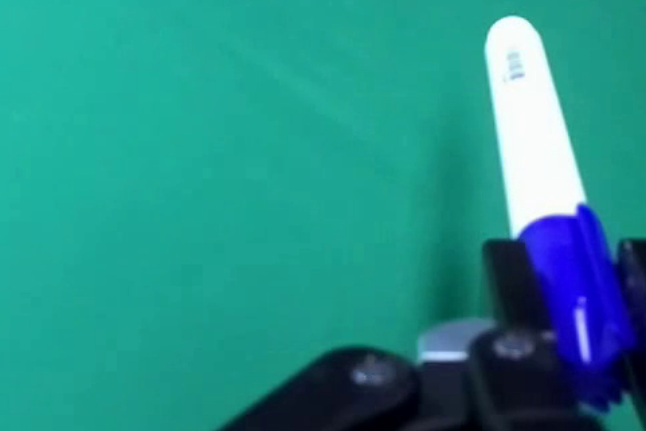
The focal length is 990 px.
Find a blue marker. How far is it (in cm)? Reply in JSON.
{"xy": [554, 224], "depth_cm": 17.1}
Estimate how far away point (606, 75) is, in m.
0.354
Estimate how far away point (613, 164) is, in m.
0.329
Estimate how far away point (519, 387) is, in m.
0.117
